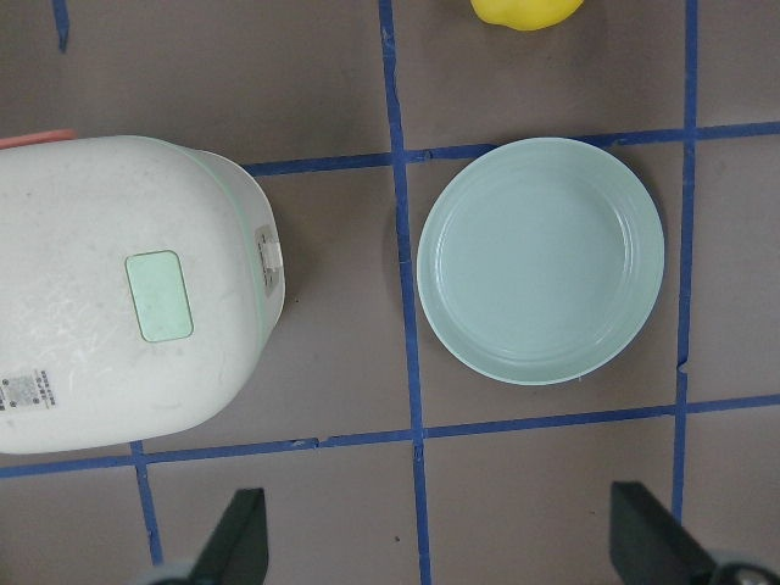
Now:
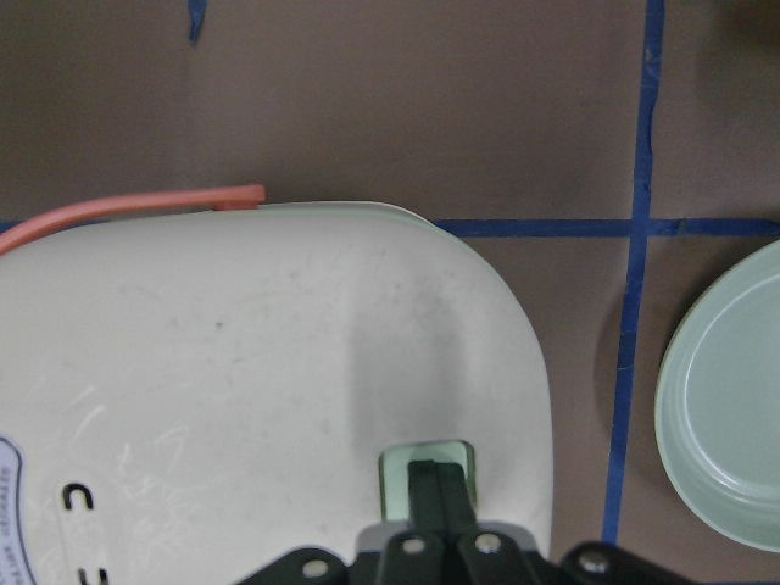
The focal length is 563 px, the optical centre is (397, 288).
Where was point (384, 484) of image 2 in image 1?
[129, 277]
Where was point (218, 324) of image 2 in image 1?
[28, 194]
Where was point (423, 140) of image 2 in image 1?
[234, 107]
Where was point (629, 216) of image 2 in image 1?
[389, 150]
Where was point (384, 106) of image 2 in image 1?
[203, 85]
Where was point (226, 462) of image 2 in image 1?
[41, 270]
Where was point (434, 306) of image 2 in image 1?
[144, 177]
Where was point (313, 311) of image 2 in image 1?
[78, 183]
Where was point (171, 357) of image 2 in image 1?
[5, 213]
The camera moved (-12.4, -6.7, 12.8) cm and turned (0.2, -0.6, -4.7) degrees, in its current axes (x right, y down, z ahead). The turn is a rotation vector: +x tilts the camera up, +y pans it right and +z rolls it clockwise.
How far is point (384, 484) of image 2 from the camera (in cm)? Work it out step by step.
In image 1: (129, 277)
Lens distortion: small
With the camera's turn undone = (129, 277) rotated by (-0.2, 0.6, 4.7) degrees = (138, 257)
Parallax in x = 138 - 384 = -246 px
Pixels from centre = 138 - 397 = -259 px
Depth = (focal length · move right - pixels from centre · move ahead) / parallax = (563 · (-12.4) - (-259) · 12.8) / (-246) = (-6981.2 - (-3315.2)) / (-246) = -3666 / (-246) = 14.9 cm
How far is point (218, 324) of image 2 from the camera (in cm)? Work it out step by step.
In image 1: (28, 194)
Lens distortion: small
With the camera's turn undone = (28, 194) rotated by (-0.2, 0.6, 4.7) degrees = (45, 167)
Parallax in x = 45 - 218 = -173 px
Pixels from centre = 45 - 397 = -352 px
Depth = (focal length · move right - pixels from centre · move ahead) / parallax = (563 · (-12.4) - (-352) · 12.8) / (-173) = (-6981.2 - (-4505.6)) / (-173) = -2475.6 / (-173) = 14.3 cm
